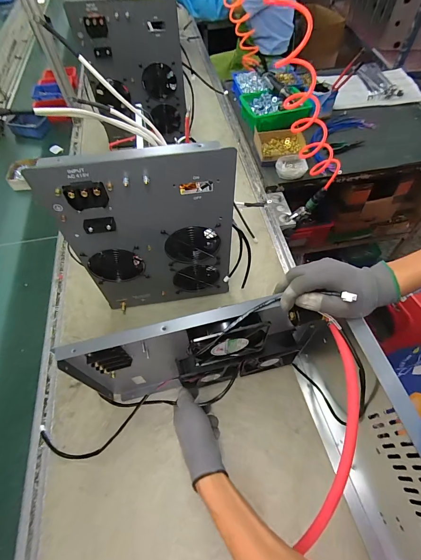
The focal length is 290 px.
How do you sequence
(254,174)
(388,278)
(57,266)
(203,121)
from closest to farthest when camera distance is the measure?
(388,278), (57,266), (254,174), (203,121)

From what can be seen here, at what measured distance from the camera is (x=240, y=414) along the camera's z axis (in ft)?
2.048

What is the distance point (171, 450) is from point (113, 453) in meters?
0.117

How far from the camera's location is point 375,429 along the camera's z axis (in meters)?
0.427

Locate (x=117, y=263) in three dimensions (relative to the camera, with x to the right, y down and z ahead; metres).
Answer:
(-0.194, -0.035, 0.601)

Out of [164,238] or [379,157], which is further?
[379,157]

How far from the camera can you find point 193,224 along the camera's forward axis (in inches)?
21.12

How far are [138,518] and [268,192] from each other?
0.925m

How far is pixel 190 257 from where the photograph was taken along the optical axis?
24.34 inches

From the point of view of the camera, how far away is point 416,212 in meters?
1.346

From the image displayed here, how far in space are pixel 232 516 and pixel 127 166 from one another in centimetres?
48.3

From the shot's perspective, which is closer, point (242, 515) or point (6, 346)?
point (242, 515)

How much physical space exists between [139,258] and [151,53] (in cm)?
72.1

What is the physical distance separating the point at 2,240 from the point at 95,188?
718 mm

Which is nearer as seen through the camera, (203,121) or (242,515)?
(242,515)

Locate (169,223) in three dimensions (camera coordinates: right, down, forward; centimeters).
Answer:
(-7.5, -10.4, 52.7)

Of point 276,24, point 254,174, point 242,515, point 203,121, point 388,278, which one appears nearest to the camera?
point 242,515

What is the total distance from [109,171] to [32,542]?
662 millimetres

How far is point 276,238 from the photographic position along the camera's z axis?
0.881 meters

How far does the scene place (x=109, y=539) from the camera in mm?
519

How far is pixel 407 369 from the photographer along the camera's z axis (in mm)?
563

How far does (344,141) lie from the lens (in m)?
1.086

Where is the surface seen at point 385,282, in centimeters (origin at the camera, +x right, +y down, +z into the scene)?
(23.7, 0.4, 39.3)
